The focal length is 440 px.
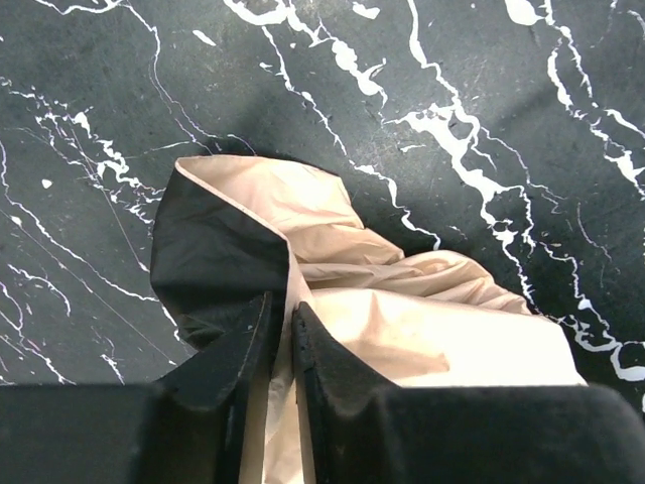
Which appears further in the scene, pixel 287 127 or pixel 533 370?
pixel 287 127

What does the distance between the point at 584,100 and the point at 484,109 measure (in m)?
0.047

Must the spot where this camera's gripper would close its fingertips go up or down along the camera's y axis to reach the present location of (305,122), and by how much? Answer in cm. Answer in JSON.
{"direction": "up", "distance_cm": 7.4}

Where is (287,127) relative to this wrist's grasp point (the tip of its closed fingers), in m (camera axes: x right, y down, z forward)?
(-0.002, -0.072, 0.052)

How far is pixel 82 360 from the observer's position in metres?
0.241

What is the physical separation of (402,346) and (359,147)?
0.093 m

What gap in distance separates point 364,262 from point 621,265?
0.483ft

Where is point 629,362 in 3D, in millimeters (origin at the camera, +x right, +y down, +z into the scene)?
(188, 74, 280)

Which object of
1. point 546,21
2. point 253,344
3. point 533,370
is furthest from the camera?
point 546,21

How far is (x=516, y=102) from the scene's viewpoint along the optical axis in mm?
208

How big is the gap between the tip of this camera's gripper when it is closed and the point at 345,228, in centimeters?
7.0

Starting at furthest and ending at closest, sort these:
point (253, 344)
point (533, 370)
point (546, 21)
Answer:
point (546, 21) > point (533, 370) > point (253, 344)

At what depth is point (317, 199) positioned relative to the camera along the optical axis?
206 millimetres

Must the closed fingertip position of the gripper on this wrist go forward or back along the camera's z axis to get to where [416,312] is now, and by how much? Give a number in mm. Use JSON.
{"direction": "forward", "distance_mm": 30}

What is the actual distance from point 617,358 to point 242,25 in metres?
0.286

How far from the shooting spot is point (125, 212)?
0.685ft

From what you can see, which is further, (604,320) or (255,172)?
(604,320)

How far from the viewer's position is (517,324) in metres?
0.177

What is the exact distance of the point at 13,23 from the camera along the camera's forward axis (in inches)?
6.73

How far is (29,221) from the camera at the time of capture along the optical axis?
0.672 ft

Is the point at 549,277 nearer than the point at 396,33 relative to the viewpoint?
No

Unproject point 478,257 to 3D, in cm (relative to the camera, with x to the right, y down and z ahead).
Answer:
(8.3, 0.8, 24.0)

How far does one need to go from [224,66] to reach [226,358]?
144 millimetres

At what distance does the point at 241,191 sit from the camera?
0.641 feet

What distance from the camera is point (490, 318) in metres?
0.178

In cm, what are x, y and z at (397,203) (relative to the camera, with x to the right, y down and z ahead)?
(3.7, -1.9, 22.2)

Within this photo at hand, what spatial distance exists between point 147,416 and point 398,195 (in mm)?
199
